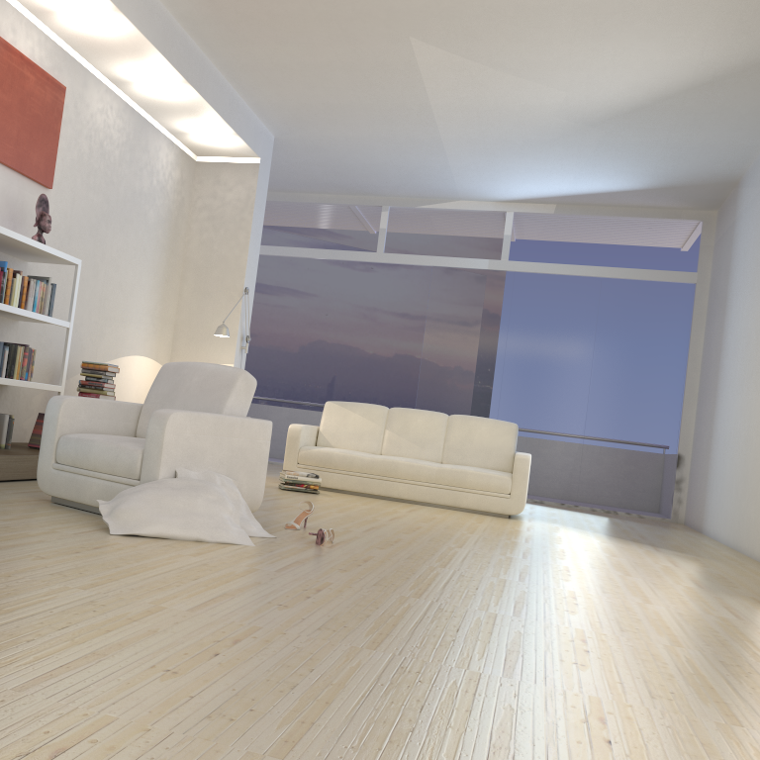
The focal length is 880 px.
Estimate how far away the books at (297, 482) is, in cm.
758.4
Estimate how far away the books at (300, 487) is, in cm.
758.2
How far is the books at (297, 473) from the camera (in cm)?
758.6
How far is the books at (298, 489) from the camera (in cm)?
758.1
